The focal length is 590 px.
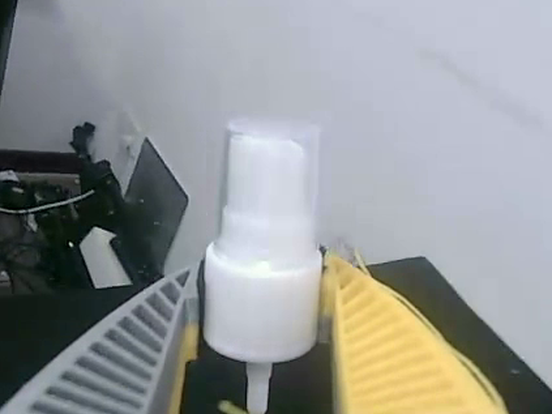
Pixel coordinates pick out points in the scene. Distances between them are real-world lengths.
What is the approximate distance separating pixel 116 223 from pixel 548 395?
3.715ft

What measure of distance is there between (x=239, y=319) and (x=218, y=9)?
1152 millimetres

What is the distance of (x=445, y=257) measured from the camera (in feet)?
2.52

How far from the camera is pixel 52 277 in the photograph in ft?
4.58

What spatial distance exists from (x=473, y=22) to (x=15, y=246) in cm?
121.5

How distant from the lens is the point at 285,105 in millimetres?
1028

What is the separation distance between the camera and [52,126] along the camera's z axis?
1.75 meters

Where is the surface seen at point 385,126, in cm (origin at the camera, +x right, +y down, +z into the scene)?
(15.6, -11.5, 84.2)

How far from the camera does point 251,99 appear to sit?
3.647ft

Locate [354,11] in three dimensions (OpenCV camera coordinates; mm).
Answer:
(119, -296, 883)

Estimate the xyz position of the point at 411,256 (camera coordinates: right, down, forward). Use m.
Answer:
(0.184, 0.067, 0.812)

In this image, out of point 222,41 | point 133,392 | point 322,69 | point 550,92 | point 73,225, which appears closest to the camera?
point 133,392

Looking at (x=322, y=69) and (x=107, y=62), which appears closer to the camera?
(x=322, y=69)

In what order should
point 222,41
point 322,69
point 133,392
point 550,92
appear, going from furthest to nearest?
1. point 222,41
2. point 322,69
3. point 550,92
4. point 133,392

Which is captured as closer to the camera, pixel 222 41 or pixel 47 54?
pixel 222 41

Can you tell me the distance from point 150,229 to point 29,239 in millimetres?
330

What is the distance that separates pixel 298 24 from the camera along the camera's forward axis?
3.245 feet

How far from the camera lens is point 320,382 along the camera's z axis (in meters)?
0.56

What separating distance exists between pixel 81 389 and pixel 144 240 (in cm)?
138.9

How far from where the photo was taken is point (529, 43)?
664 mm

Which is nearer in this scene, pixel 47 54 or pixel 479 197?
pixel 479 197

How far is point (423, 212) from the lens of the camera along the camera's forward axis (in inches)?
31.31

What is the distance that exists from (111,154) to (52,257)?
0.35 meters
